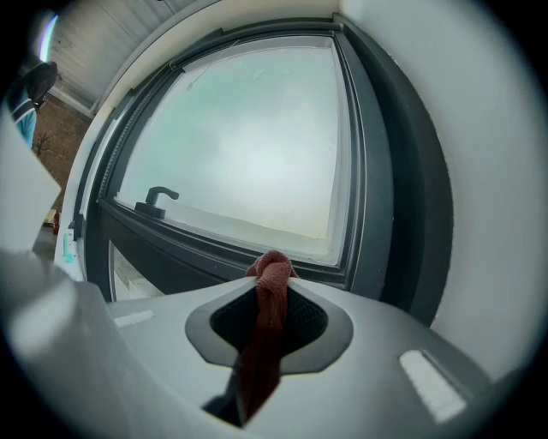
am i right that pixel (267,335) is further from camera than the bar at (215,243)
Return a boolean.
false

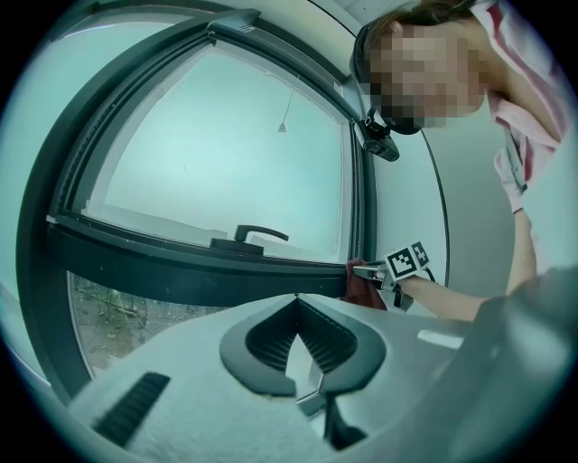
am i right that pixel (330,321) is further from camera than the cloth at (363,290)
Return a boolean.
false

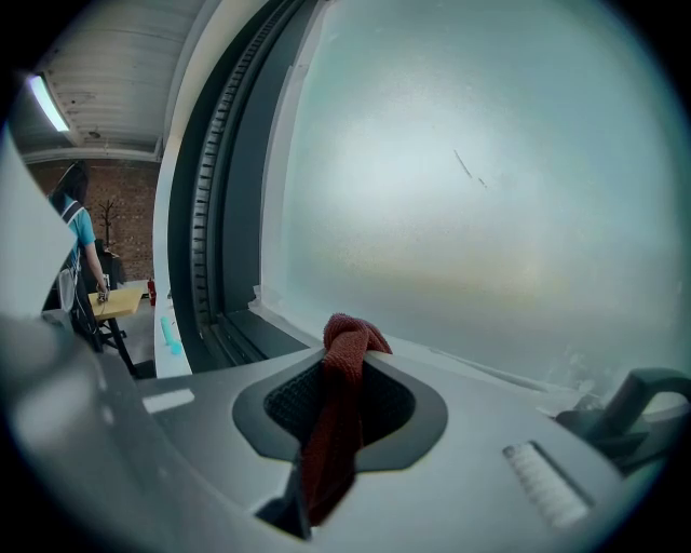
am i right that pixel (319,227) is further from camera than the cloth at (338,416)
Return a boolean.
true

